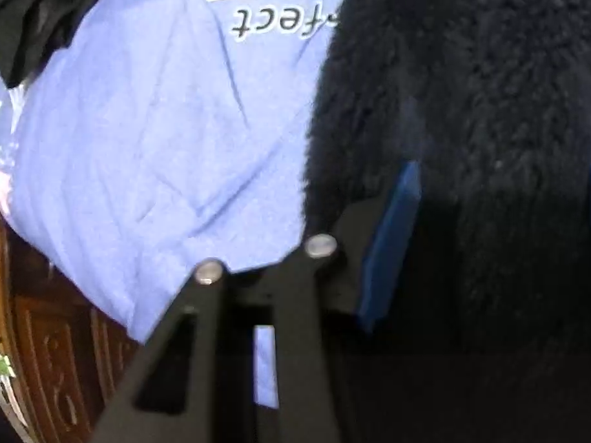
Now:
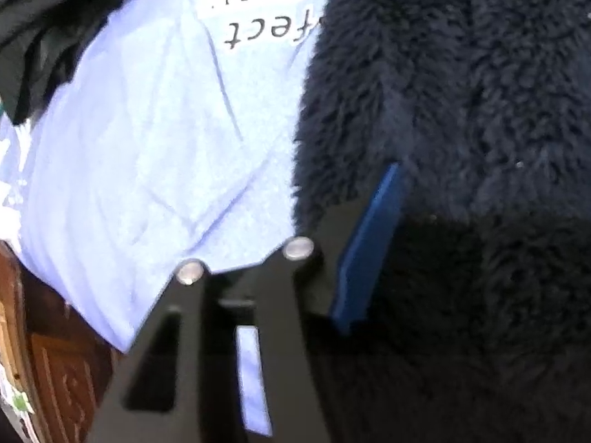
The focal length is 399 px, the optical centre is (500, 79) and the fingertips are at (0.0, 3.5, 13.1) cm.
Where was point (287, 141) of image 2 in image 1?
[296, 135]
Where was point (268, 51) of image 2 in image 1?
[277, 43]
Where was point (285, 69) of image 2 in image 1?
[294, 63]
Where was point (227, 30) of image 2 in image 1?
[235, 17]
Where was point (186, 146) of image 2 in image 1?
[194, 131]
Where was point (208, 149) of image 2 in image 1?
[216, 135]
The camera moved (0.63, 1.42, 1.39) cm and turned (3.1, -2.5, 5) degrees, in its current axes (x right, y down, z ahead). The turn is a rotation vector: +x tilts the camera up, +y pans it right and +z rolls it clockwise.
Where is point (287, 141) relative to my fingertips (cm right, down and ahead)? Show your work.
In image 1: (296, 135)
Lens distortion: significant, but it mostly cancels in the depth
Corrected for the turn = (296, 135) rotated by (-3.1, 2.5, -5) degrees = (322, 172)
Shift in x = 322 - 287 = 35 px
Pixels from centre = 322 - 500 = -178 px
Depth = (focal length · move right - pixels from centre · move ahead) / shift = (399 · 0.63 - (-178) · 1.39) / 35 = (251.37 - (-247.42)) / 35 = 498.79 / 35 = 14.3 cm
Right of the camera ≈ -8.6 cm
Down from the camera ≈ 2.5 cm
From the fingertips = (right, down, depth) - fingertips = (-8.6, 2.5, 14.3) - (0.0, 3.5, 13.1) = (-8.6, -1.0, 1.2) cm
Between the fingers? no
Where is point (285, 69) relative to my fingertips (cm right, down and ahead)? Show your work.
In image 1: (294, 63)
Lens distortion: significant, but it mostly cancels in the depth
Corrected for the turn = (294, 63) rotated by (-3.1, 2.5, -5) degrees = (316, 102)
Shift in y = 102 - 69 = 33 px
Pixels from centre = 102 - 79 = 23 px
Depth = (focal length · move down - pixels from centre · move ahead) / shift = (399 · 1.42 - 23 · 1.39) / 33 = (566.58 - 31.97) / 33 = 534.61 / 33 = 16.2 cm
Right of the camera ≈ -9.7 cm
Down from the camera ≈ -0.4 cm
From the fingertips = (right, down, depth) - fingertips = (-9.7, -0.4, 16.2) - (0.0, 3.5, 13.1) = (-9.7, -3.9, 3.1) cm
Between the fingers? no
